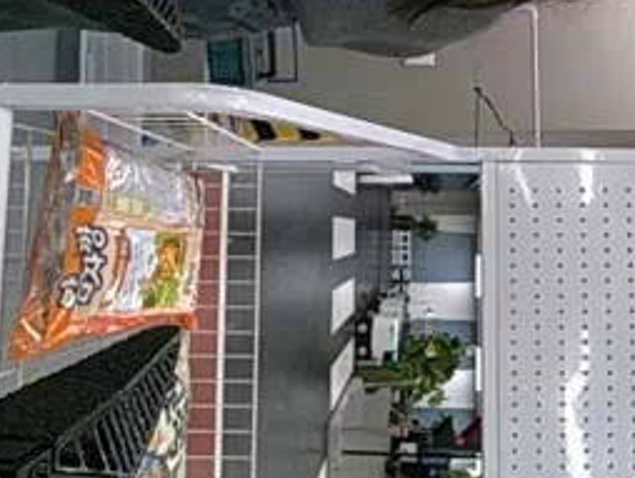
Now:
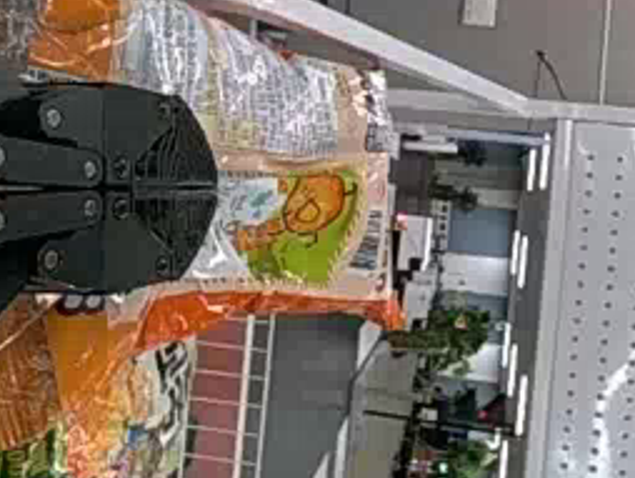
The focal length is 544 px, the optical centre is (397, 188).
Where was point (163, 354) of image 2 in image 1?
[166, 392]
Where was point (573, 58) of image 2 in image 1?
[510, 89]
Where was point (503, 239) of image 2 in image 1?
[466, 263]
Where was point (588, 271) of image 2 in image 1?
[518, 284]
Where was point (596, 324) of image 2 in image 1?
[529, 328]
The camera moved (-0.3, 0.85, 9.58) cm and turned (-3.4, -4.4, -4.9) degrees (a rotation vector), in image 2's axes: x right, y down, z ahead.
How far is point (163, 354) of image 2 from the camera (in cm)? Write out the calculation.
In image 1: (166, 392)
Lens distortion: small
With the camera's turn undone = (166, 392) rotated by (3.4, 4.4, 4.9) degrees = (203, 333)
Shift in x = 203 − 163 = 40 px
Pixels from centre = 203 − 397 = -194 px
Depth = (focal length × move right − pixels from centre × move ahead) / shift = (544 × (-0.3) − (-194) × 9.58) / 40 = (-163.2 − (-1858.52)) / 40 = 1695.32 / 40 = 42.4 cm
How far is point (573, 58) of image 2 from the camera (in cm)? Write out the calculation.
In image 1: (510, 89)
Lens distortion: small
With the camera's turn undone = (510, 89) rotated by (3.4, 4.4, 4.9) degrees = (566, 65)
Shift in x = 566 − 573 = -7 px, too small to triangulate
Depth ≈ 210.4 cm
